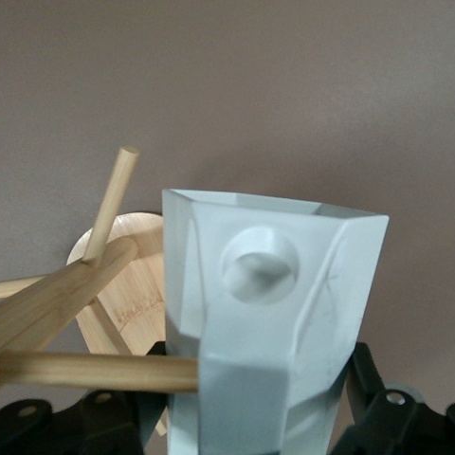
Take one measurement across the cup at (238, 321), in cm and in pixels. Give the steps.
True size ≈ 6.8 cm
Edge pixels: (167, 321), (361, 321)
Apparent size = 361 − 167 = 194 px
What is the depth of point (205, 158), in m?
0.364
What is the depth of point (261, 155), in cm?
37.6
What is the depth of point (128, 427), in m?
0.092
